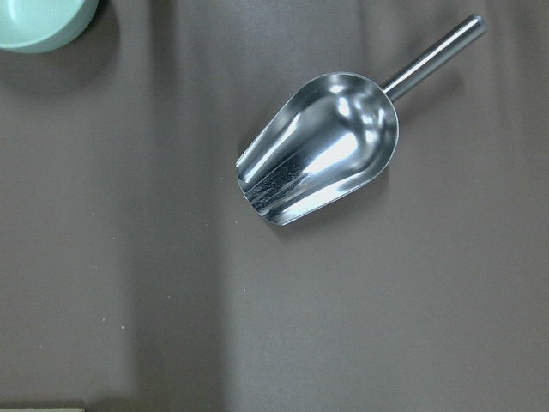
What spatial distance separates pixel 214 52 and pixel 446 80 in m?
0.216

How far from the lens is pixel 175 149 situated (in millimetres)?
368

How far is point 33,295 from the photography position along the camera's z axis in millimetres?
367

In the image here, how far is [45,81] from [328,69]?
0.872 ft

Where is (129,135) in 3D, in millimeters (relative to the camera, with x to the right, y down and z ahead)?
(-136, -65, 369)

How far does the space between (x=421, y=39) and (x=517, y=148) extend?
133mm

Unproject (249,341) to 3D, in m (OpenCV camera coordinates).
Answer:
(-0.024, 0.125, 0.364)

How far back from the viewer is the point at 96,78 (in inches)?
14.57

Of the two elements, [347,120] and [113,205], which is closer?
[347,120]

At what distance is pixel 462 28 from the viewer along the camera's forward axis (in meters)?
0.315

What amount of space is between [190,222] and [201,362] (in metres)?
0.129

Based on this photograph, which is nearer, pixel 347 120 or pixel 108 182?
pixel 347 120

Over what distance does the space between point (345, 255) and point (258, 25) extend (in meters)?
0.227

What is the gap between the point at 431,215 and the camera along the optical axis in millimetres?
362

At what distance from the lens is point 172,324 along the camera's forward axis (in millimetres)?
365

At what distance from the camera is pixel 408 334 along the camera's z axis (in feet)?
1.184

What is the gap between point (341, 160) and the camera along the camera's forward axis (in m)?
0.345

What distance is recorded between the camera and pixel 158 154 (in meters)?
0.368

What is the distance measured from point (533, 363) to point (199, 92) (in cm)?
39.4

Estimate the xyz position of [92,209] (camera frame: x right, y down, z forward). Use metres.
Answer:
(-0.170, 0.005, 0.368)

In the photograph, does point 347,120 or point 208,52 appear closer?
point 347,120
